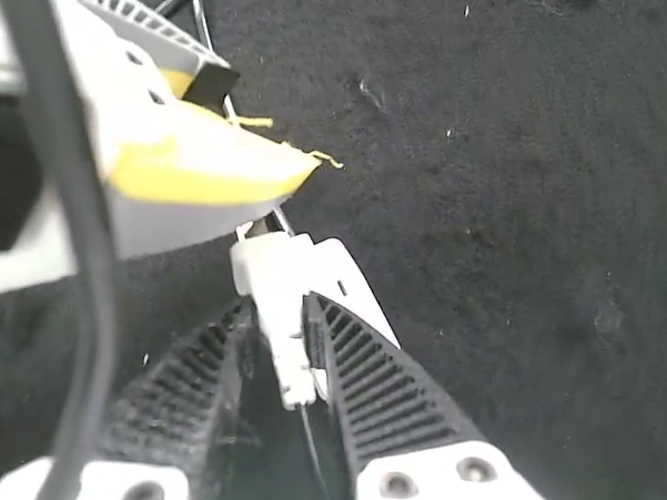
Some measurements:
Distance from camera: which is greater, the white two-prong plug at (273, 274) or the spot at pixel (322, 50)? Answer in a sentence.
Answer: Depth comparison of the white two-prong plug at (273, 274) and the spot at pixel (322, 50): the farther is the spot at pixel (322, 50).
